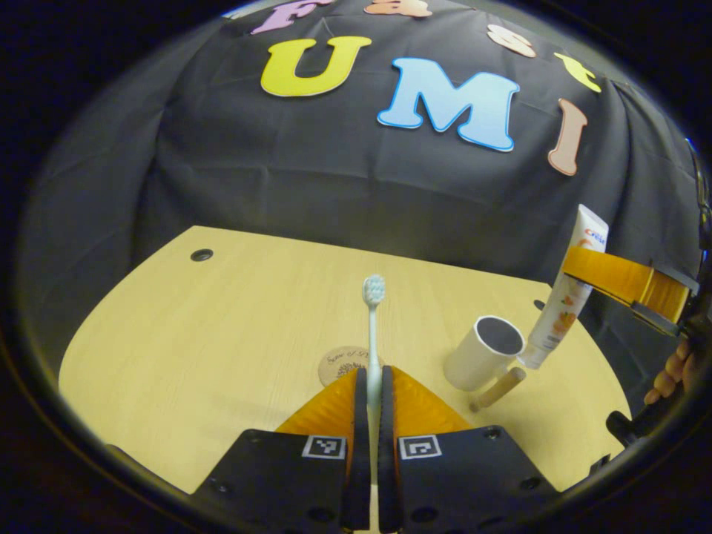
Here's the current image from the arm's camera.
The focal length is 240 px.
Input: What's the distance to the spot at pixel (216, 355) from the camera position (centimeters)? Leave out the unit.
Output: 28.2
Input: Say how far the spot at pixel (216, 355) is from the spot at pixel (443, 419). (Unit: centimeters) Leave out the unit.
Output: 32.6
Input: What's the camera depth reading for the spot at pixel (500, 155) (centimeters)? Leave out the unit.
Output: 56.2
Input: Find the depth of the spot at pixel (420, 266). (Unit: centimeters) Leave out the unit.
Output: 62.0
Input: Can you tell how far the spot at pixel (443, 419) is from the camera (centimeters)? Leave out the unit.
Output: 7.7
